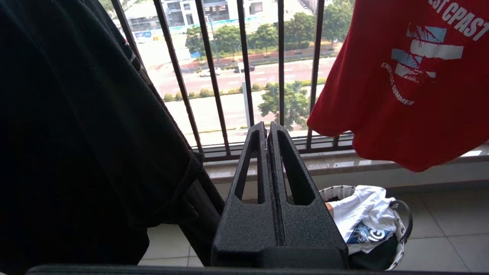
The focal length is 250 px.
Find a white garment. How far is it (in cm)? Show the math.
Location: (364, 217)
Edges: (355, 188), (379, 244)
Span in pixels = sqrt((379 - 355)^2 + (244 - 188)^2) = 61 px
Real span: about 21.3 cm
Depth = focal length * real span / span in pixels = 250 * 21.3 / 61 = 87.3 cm
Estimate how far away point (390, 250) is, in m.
0.822
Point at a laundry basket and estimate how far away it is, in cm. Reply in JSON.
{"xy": [344, 191], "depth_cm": 101.7}
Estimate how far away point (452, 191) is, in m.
1.287
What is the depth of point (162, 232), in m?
1.349
